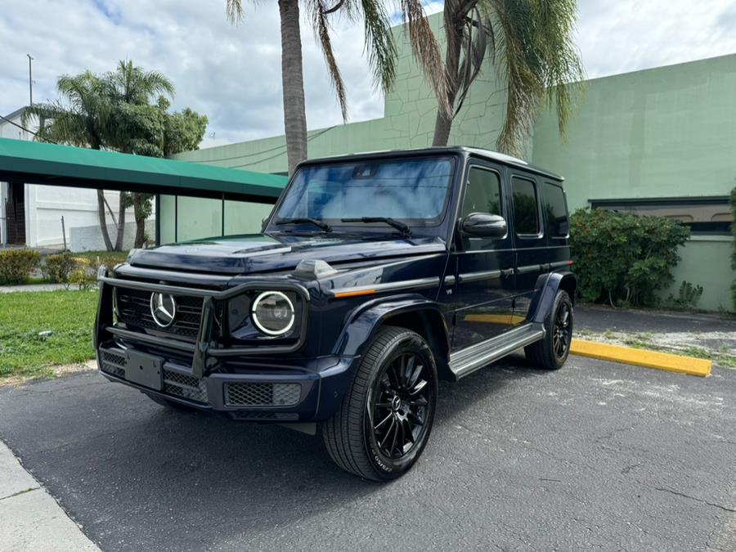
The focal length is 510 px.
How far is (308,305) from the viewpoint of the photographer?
8.20 ft

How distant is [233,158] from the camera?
19000 mm

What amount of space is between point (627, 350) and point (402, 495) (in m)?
4.55

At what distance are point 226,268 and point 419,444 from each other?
1.59 m

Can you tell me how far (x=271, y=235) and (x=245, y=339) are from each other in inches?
55.4

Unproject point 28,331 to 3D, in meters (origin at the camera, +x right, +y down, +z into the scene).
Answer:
(-4.26, 0.70, 6.39)

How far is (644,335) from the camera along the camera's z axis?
24.2ft

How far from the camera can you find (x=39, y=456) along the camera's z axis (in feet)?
10.7

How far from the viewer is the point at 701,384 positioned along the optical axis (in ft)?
16.5

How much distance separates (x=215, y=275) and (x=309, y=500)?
133 centimetres

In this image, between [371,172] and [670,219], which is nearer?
[371,172]

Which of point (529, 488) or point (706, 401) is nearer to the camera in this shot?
point (529, 488)

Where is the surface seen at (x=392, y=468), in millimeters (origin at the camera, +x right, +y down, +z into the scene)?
(138, 1100, 2914)

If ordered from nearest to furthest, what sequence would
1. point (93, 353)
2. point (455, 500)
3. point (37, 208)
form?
point (455, 500) → point (93, 353) → point (37, 208)

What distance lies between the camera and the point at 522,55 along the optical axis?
9.18 metres

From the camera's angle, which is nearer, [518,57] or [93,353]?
[93,353]

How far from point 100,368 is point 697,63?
10.8 meters

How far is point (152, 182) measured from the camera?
476 inches

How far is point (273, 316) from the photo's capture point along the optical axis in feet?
8.52

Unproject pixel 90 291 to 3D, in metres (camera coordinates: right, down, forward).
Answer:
(-5.67, 0.32, 10.41)

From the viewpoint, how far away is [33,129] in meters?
27.2

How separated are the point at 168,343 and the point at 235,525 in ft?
3.32

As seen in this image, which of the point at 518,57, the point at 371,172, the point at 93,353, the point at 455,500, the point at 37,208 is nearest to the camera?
the point at 455,500
